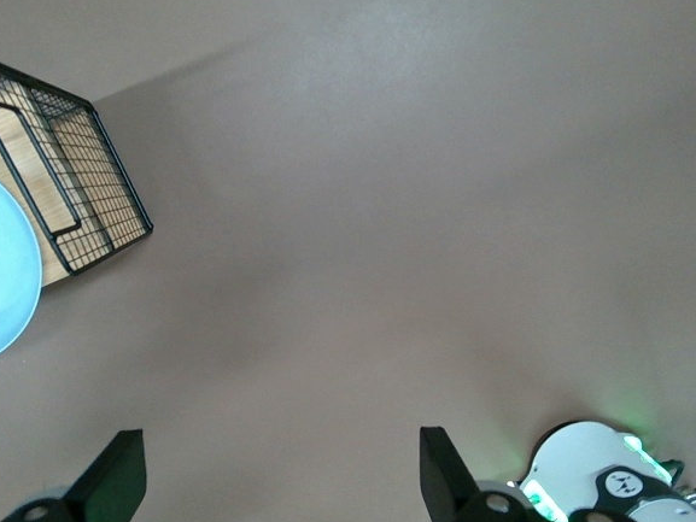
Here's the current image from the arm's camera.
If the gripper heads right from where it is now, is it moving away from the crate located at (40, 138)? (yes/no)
Yes.
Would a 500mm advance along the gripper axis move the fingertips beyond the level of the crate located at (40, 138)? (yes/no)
Yes.
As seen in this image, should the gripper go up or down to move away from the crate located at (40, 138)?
Down.
